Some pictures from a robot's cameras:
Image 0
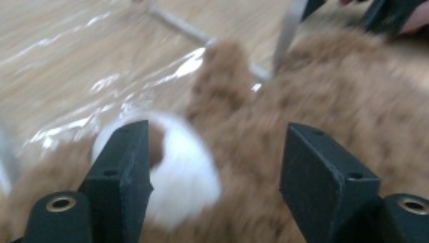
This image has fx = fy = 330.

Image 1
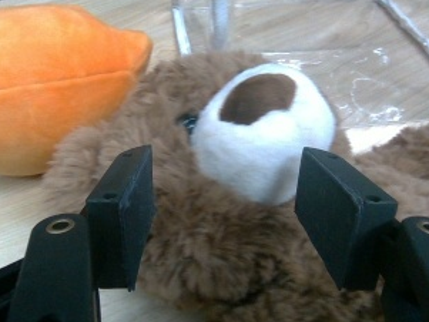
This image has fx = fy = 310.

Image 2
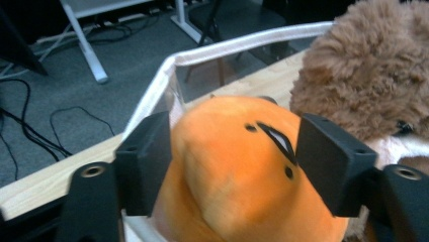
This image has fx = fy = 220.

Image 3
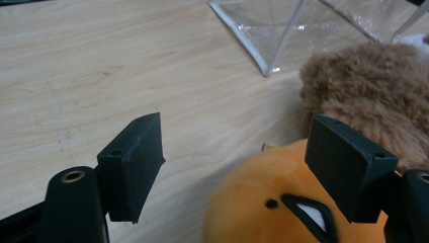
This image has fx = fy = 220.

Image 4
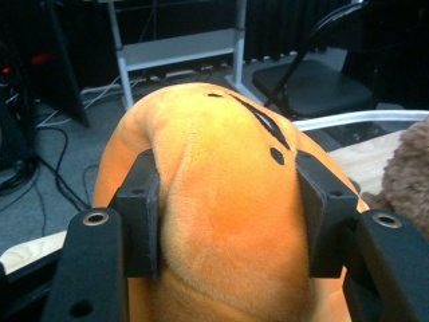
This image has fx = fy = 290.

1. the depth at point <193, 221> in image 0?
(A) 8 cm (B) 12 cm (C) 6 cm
(B)
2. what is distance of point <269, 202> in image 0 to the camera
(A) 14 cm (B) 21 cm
(A)
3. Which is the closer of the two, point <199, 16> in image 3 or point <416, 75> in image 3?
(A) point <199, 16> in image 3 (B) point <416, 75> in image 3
(B)
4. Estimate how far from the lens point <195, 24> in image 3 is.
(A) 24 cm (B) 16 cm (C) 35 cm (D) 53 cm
(C)
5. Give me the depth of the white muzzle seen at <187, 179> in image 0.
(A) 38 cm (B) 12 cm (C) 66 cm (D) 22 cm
(B)
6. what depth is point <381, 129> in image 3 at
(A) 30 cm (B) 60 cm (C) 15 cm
(C)
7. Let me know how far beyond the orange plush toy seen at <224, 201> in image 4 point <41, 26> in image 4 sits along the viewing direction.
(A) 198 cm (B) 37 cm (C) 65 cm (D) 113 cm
(D)
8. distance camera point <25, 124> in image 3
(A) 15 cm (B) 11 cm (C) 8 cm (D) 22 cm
(D)
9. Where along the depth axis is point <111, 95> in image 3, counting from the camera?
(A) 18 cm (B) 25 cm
(B)
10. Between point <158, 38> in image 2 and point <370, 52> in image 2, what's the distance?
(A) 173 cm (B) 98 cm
(A)
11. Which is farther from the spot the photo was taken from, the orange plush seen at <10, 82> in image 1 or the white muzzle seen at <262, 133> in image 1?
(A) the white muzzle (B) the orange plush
(B)
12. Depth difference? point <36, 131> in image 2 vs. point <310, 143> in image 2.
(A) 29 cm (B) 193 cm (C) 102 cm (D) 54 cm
(C)
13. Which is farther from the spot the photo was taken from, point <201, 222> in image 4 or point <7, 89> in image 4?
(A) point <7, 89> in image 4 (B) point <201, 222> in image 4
(A)
